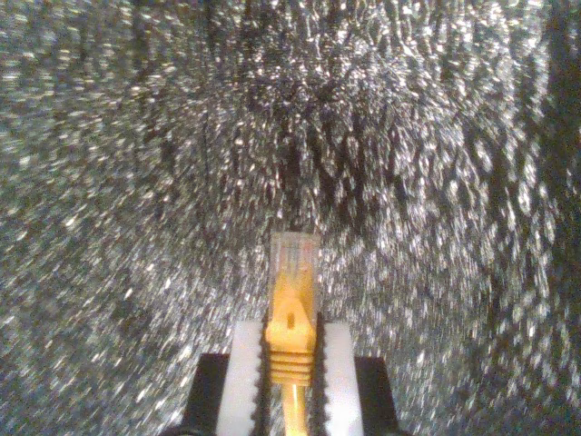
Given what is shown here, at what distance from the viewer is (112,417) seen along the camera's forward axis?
0.24 m

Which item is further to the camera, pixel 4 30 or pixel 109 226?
pixel 109 226

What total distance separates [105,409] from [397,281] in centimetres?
13.8

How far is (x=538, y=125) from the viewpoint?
0.735ft

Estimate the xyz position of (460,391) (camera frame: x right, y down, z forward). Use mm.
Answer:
(77, 83, 263)

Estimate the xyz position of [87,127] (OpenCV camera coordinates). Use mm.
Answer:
(-77, -32, 205)

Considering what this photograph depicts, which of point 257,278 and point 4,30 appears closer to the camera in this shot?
point 4,30

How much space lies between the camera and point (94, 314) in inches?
9.02

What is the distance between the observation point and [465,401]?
0.27 meters

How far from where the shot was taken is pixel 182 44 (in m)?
0.20

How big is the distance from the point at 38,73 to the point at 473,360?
0.715 feet

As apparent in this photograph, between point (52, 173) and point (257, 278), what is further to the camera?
point (257, 278)

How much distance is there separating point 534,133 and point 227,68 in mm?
125

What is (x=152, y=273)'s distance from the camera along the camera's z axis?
0.746 feet

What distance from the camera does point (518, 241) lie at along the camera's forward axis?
0.786 ft

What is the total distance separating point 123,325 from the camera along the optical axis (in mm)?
232

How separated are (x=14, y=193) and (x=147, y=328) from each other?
0.07 meters

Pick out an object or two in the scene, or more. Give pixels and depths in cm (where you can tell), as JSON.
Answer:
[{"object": "yellow-orange cable", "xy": [290, 313]}, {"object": "black bubble mat", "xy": [137, 137], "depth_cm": 20.8}]
